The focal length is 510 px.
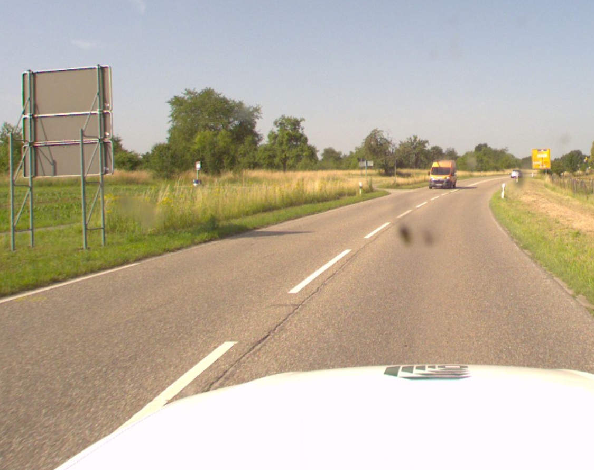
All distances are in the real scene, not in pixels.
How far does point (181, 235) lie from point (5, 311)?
5.97m

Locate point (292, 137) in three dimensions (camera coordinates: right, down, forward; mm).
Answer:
(-158, -12357, 67260)

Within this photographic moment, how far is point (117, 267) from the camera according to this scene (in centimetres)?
986

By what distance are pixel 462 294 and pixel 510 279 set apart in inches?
42.7

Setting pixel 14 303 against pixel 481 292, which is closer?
pixel 481 292

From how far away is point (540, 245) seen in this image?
9522mm

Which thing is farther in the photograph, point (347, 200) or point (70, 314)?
point (347, 200)

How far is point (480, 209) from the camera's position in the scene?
68.9 feet

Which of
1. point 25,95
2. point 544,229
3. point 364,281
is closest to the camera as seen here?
point 364,281

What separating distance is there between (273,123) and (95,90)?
56324 millimetres

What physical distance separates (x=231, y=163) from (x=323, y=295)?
181 feet

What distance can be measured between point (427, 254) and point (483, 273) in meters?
2.07

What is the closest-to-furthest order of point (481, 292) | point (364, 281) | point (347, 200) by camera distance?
point (481, 292)
point (364, 281)
point (347, 200)

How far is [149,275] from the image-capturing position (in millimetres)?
8776

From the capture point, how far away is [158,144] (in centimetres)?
5673

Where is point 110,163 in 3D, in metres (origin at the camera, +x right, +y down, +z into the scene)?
(-3.94, -1.61, 12.56)

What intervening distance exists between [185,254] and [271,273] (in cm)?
304

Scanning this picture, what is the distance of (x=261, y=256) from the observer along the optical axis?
10304mm

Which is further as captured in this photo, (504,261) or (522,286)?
(504,261)

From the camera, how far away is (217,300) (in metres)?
6.81

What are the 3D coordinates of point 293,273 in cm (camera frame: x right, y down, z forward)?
(2, 58, 841)

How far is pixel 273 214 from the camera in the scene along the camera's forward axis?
18.7 meters

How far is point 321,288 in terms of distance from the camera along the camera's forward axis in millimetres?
7145
